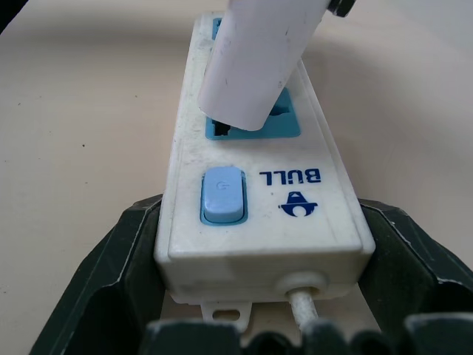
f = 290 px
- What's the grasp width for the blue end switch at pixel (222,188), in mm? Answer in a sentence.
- The true width of the blue end switch at pixel (222,188) is 11 mm.
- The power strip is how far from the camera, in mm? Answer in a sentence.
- Looking through the camera, the power strip is about 74 mm away.
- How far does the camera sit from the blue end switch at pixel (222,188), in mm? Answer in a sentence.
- The blue end switch at pixel (222,188) lies at roughly 78 mm from the camera.
